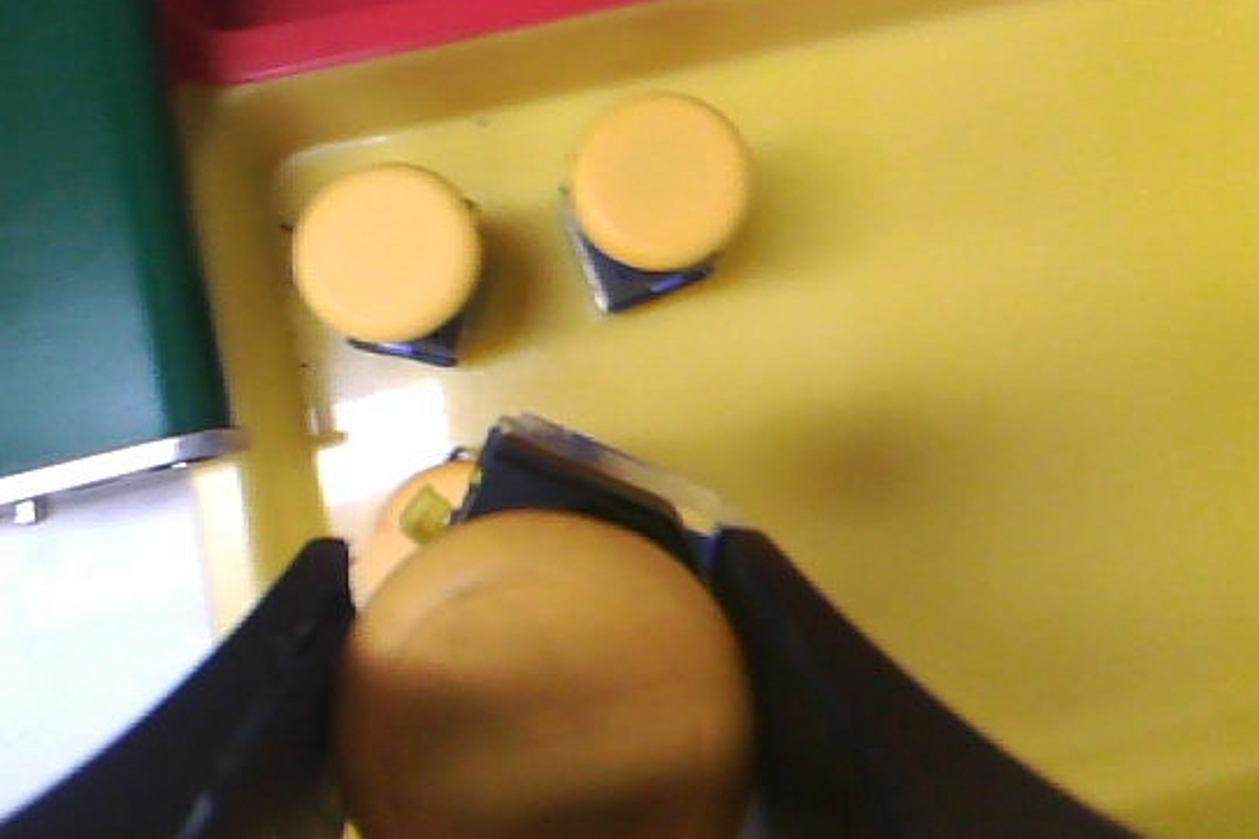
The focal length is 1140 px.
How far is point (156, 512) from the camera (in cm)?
30.8
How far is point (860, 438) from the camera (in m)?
0.304
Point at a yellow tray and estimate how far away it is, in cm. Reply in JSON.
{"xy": [974, 368], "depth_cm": 30.6}
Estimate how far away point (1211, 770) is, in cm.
29.4
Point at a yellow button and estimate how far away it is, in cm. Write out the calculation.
Location: (660, 170)
Opposite edges: (570, 192), (745, 173)
Size in the image = √((745 − 570)² + (192 − 173)²) = 176 px
Physical size ≈ 3.7 cm
Depth = focal length × physical size ÷ size in the image = 1140 × 3.7 ÷ 176 = 24.0 cm
